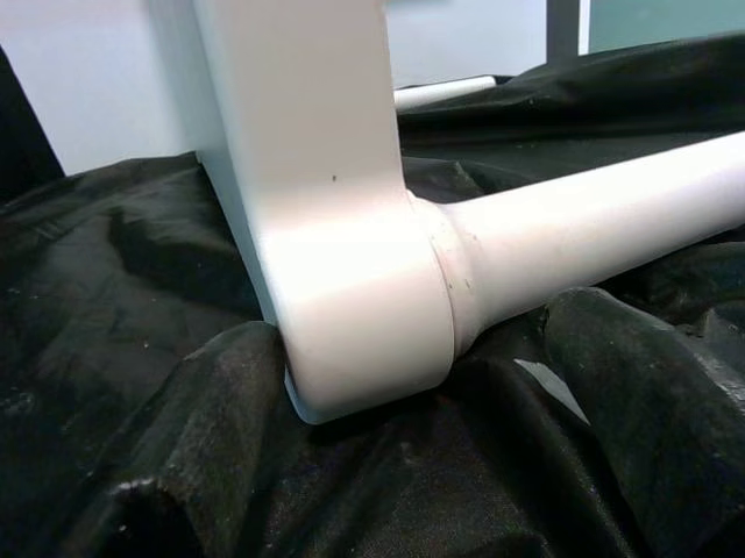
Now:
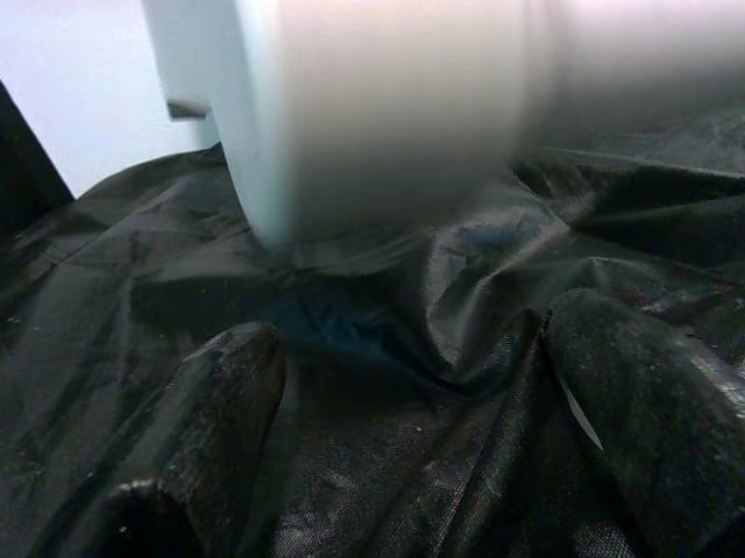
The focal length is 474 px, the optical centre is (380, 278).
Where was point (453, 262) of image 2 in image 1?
hidden
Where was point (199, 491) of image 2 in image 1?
on the gripper
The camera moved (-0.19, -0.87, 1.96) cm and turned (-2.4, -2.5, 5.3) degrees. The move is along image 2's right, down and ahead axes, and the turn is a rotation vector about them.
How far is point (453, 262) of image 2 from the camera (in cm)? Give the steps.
In image 1: hidden, so can't triangulate
Depth ≈ 13.3 cm
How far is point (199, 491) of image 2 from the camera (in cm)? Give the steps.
In image 1: it moves with the camera, so can't triangulate
Depth ≈ 6.2 cm
